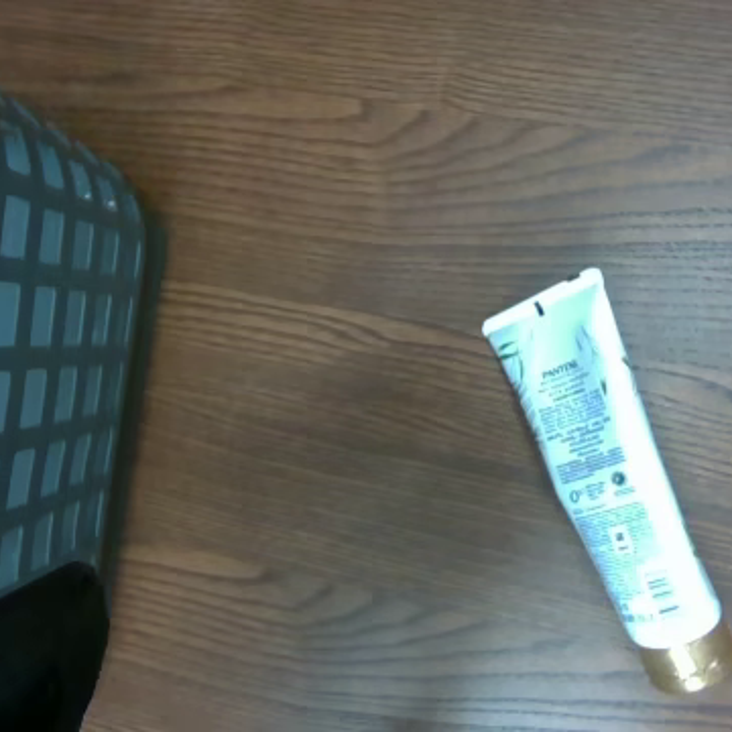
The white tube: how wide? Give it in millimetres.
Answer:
54mm
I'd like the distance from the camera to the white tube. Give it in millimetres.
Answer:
349mm
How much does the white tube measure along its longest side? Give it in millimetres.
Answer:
188mm
